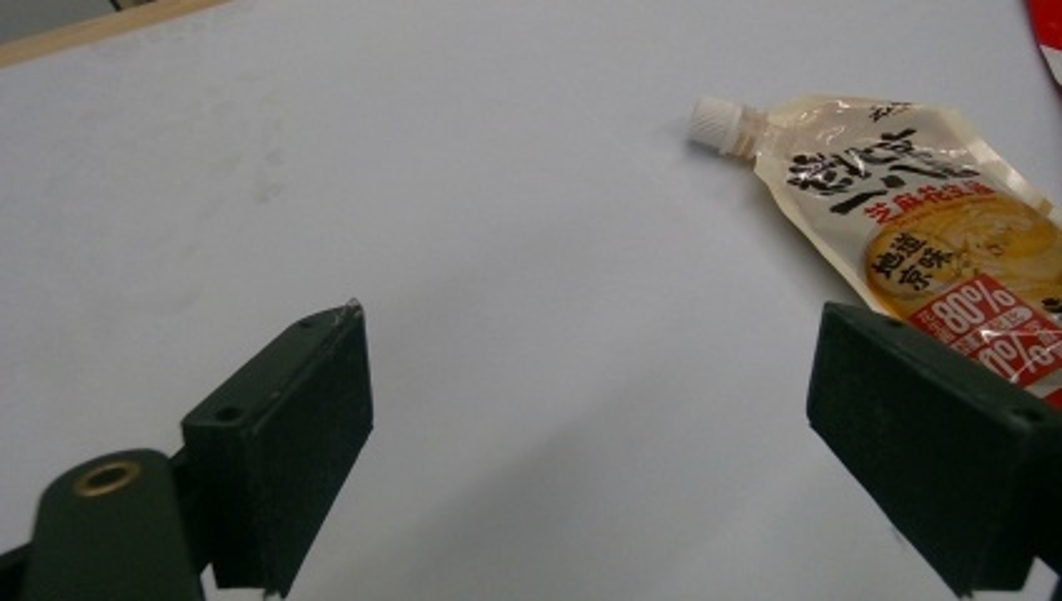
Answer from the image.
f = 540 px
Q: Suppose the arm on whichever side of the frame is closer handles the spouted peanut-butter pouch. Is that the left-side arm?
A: No
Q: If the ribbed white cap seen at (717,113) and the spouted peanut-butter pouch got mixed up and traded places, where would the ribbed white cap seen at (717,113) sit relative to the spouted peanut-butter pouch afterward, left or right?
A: Right
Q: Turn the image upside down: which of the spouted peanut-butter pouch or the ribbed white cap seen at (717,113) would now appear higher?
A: The spouted peanut-butter pouch
